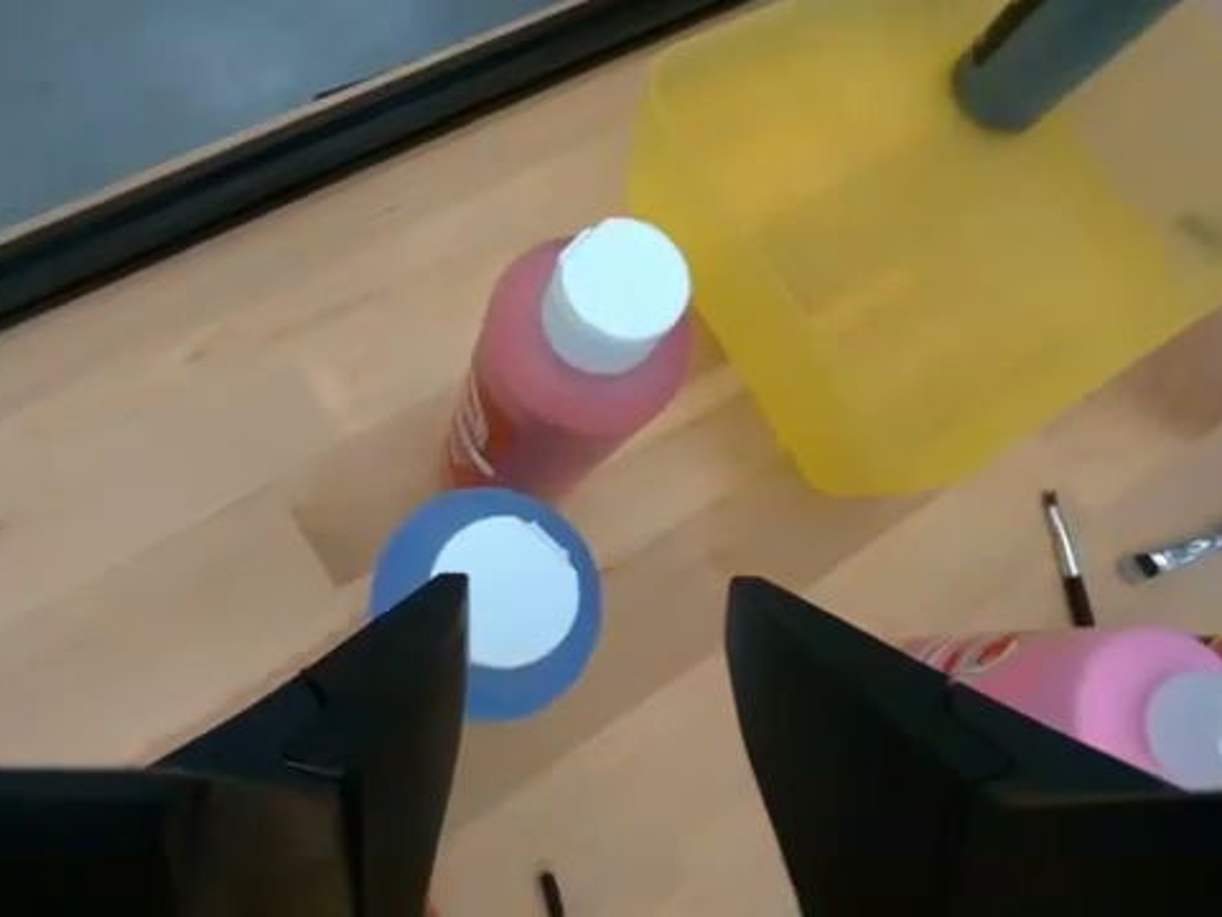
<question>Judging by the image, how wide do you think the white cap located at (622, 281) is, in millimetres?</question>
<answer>approx. 33 mm</answer>
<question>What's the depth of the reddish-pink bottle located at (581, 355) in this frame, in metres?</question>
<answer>approx. 0.178 m</answer>
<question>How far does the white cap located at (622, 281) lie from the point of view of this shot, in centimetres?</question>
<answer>approx. 16.7 cm</answer>
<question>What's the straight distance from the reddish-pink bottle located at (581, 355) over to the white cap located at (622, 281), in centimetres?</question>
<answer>approx. 1.9 cm</answer>
